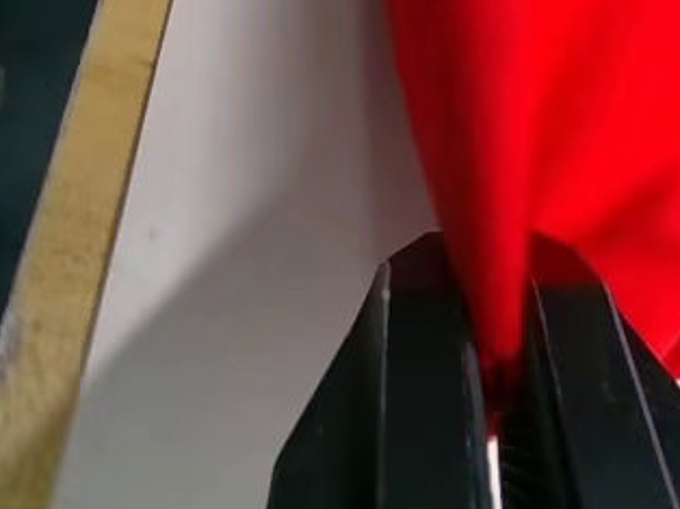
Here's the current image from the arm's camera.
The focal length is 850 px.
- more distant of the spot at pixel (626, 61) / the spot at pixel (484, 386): the spot at pixel (626, 61)
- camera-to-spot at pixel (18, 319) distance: 9.9 cm
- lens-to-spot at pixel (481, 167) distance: 9.3 cm
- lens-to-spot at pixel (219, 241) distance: 10.9 cm
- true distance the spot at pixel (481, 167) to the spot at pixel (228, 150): 3.7 cm
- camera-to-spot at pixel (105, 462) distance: 9.7 cm
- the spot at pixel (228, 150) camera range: 11.3 cm
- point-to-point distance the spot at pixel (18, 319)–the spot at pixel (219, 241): 2.4 cm
